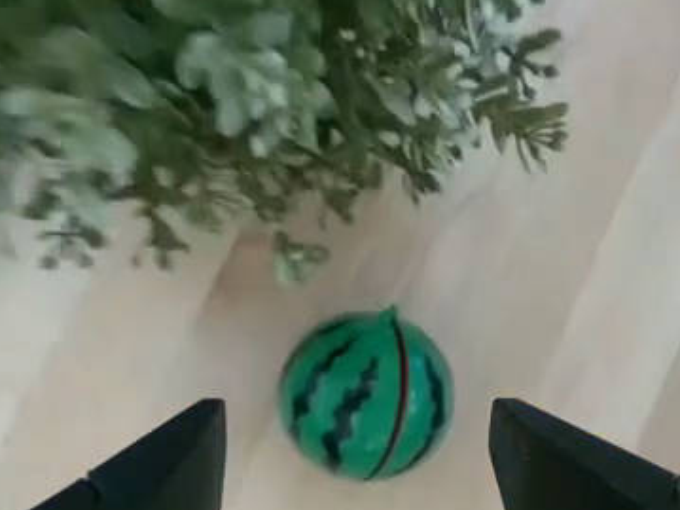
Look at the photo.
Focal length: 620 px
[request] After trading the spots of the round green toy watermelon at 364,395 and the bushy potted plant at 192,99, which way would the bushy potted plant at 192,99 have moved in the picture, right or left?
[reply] Right.
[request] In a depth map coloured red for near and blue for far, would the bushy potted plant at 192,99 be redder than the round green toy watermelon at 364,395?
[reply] Yes.
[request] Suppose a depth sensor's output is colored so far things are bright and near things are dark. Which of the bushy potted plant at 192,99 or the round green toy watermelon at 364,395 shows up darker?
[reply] The bushy potted plant.
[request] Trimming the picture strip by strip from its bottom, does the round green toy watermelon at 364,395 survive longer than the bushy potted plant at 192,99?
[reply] No.
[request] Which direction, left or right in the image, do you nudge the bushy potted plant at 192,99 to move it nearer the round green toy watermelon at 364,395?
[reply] Right.
